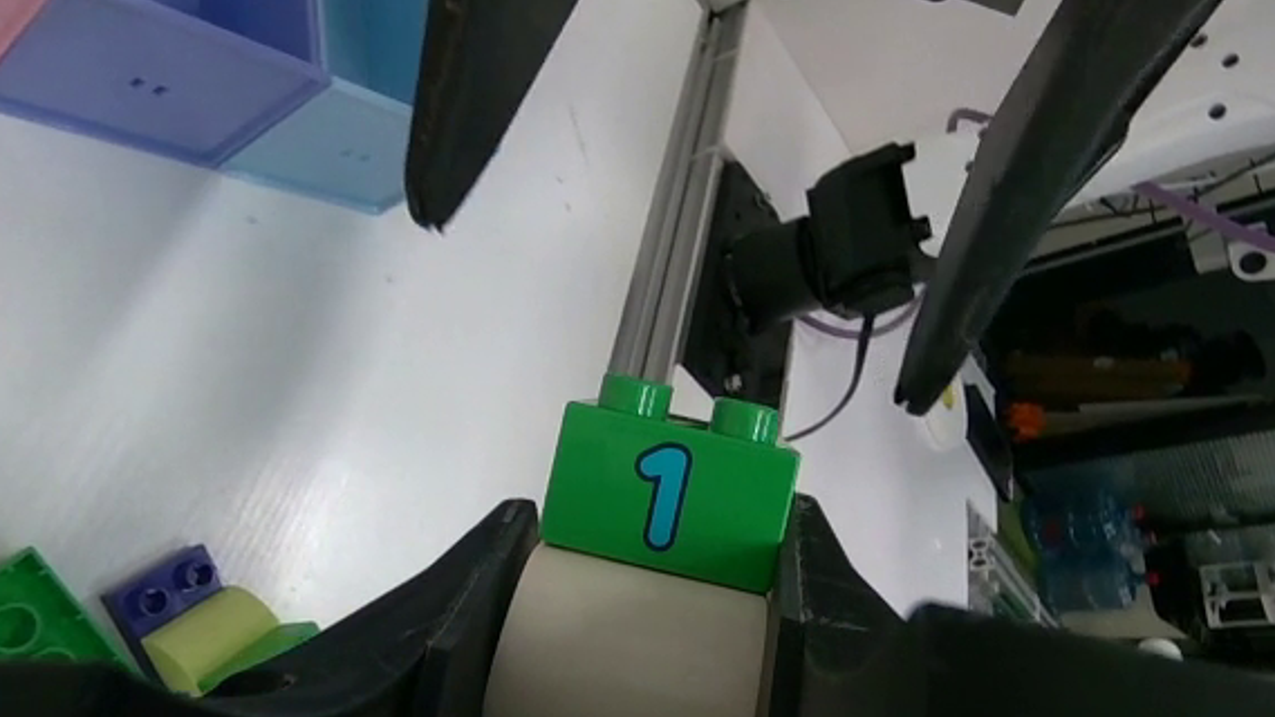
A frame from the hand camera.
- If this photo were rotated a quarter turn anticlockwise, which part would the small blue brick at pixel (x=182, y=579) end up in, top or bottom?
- Bottom
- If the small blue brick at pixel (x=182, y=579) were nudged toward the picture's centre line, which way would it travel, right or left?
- Right
